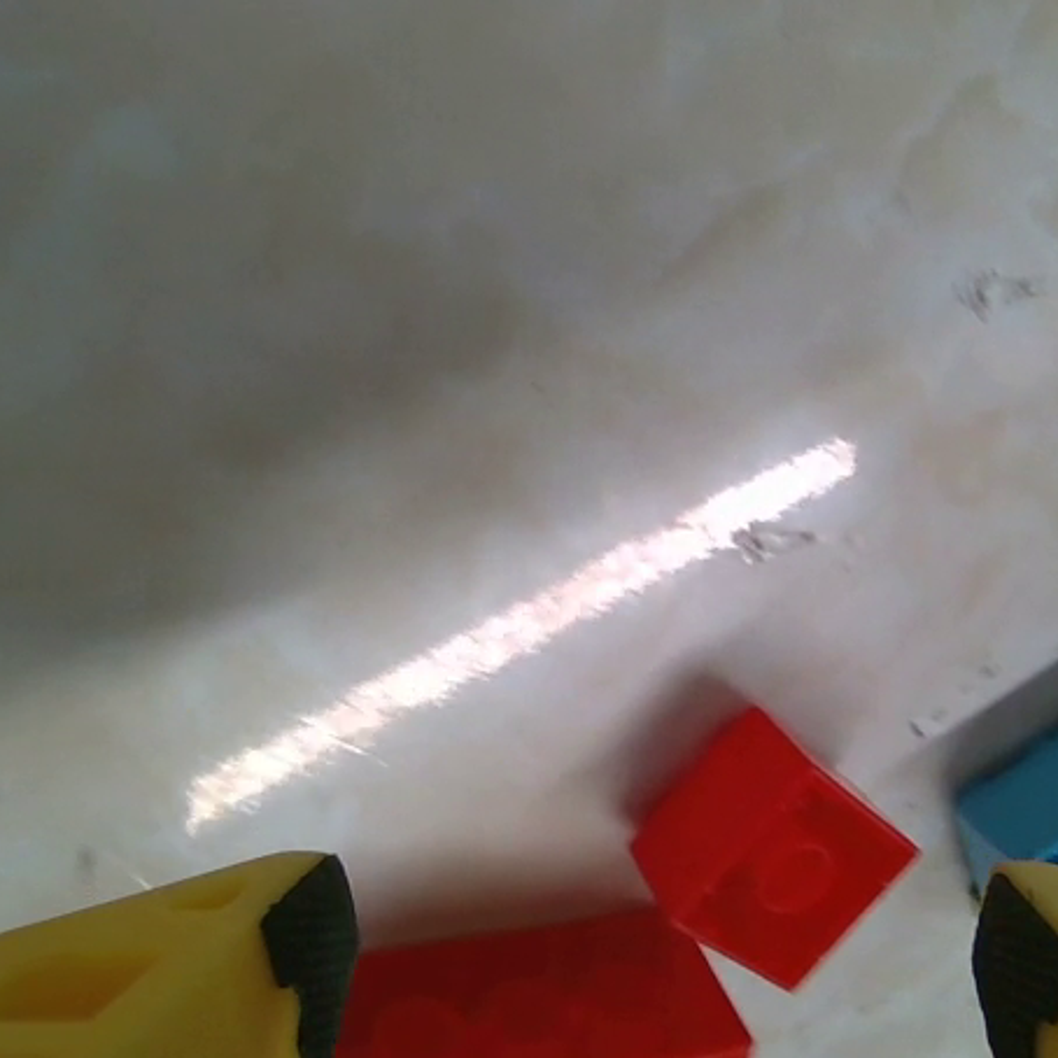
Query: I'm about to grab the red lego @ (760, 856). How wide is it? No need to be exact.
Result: 0.04 m
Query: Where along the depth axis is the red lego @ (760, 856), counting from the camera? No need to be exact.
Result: 0.14 m
